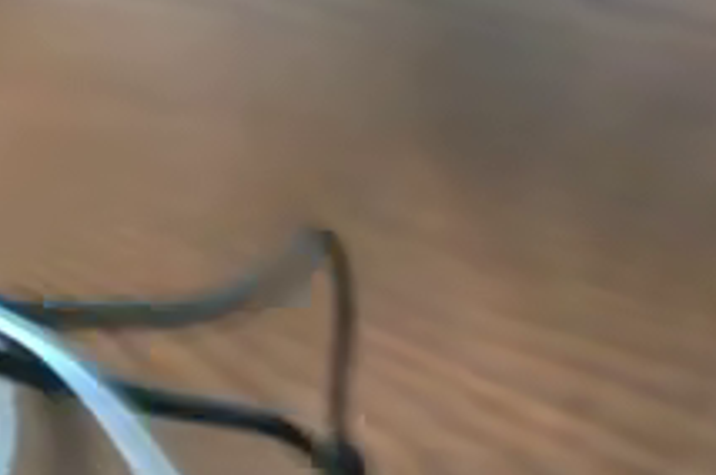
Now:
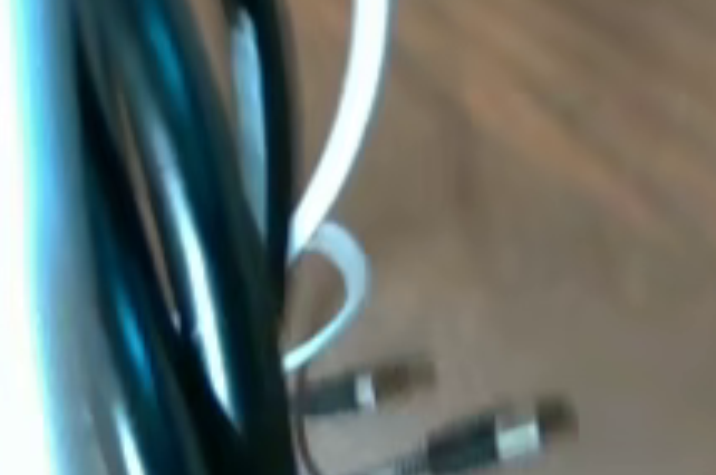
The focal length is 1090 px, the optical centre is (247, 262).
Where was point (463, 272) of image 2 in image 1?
out of view
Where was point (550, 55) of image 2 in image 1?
[547, 438]
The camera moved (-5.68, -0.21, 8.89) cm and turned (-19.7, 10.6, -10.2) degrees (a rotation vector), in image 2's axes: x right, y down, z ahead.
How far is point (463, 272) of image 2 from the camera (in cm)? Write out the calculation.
Same point in image 1: out of view, so can't triangulate
Estimated depth ≈ 31.9 cm
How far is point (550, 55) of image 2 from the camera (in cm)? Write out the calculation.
Same point in image 1: (547, 438)
Lens distortion: small
Without the rotation = (547, 438) rotated by (19.7, -10.6, 10.2) degrees = (336, 92)
Disparity in x = 336 - 550 = -214 px
Pixels from centre = 336 - 247 = 89 px
Depth = (focal length × move right - pixels from centre × move ahead) / disparity = (1090 × (-5.68) - 89 × 8.89) / (-214) = (-6191.2 - 791.21) / (-214) = -6982.41 / (-214) = 32.6 cm
